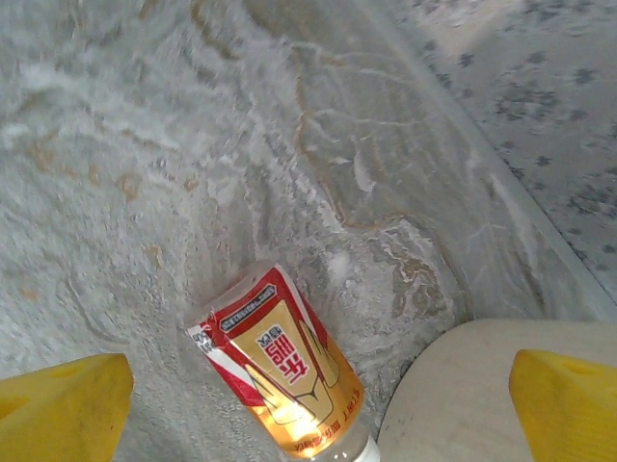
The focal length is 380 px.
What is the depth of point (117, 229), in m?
0.211
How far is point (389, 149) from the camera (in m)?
0.291
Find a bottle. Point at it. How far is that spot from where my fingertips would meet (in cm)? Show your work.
Where the fingertips would meet: at (318, 373), depth ≈ 9.3 cm
Bottle: at (260, 334), depth ≈ 17.8 cm
Forward = object depth − fingertip depth = 17.8 − 9.3 = 8.5 cm
Right of the fingertips ≈ -2.6 cm
Down from the fingertips ≈ 1.4 cm
Total distance = √(forward² + right² + down²) = √(8.5² + (-2.6)² + 1.4²) = 9.0 cm
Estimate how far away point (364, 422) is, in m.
0.257
